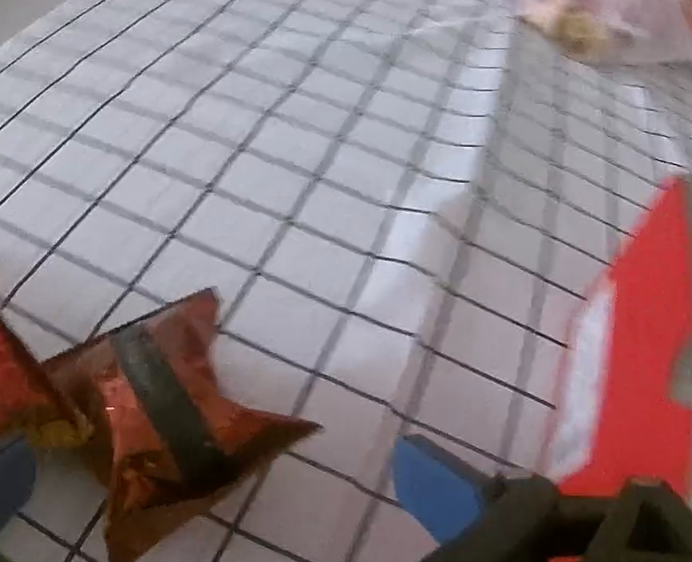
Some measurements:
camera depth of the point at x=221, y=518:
206 mm.
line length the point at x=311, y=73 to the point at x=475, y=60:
141 mm.
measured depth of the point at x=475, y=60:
446 mm.
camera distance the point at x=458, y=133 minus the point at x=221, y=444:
199 mm.
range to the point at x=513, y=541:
72 mm.
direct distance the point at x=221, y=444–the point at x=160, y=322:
56 mm.
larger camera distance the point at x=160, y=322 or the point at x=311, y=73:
The point at x=311, y=73.
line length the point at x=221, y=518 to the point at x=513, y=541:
159 mm.
